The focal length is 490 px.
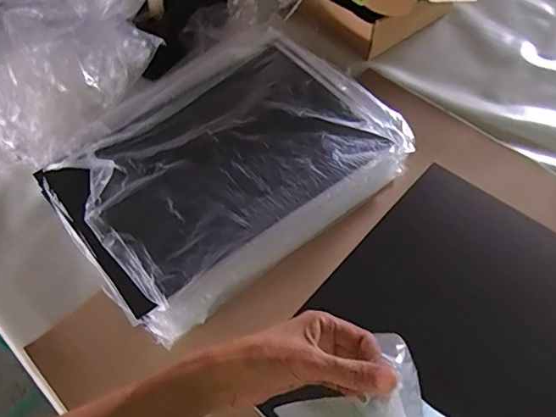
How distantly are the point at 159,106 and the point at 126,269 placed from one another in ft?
0.802

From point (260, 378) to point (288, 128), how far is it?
367mm

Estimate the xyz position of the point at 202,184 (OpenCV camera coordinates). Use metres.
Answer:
(-0.091, -0.029, 0.584)

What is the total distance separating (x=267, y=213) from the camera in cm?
55.3

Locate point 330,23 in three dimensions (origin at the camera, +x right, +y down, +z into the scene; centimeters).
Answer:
(8.4, -29.6, 78.6)

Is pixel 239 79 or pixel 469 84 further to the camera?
pixel 469 84

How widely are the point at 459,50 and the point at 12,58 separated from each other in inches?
26.30

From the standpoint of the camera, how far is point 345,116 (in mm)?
657

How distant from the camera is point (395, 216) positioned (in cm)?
60.3

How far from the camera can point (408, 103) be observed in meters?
0.725

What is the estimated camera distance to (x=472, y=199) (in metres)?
0.616

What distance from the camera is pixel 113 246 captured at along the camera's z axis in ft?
1.760

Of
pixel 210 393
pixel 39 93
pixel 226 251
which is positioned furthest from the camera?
pixel 39 93

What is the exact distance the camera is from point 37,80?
634 millimetres

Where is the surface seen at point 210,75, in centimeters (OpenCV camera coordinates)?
(-9.6, -19.0, 68.8)

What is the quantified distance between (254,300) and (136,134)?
0.268m

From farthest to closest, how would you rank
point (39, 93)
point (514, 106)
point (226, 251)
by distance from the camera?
point (514, 106) → point (39, 93) → point (226, 251)

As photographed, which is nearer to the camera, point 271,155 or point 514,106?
point 271,155

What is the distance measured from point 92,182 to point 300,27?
0.428m

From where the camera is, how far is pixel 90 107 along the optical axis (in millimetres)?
668

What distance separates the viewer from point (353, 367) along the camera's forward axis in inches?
13.10

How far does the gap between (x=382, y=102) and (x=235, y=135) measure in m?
0.213

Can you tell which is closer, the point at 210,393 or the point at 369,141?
the point at 210,393
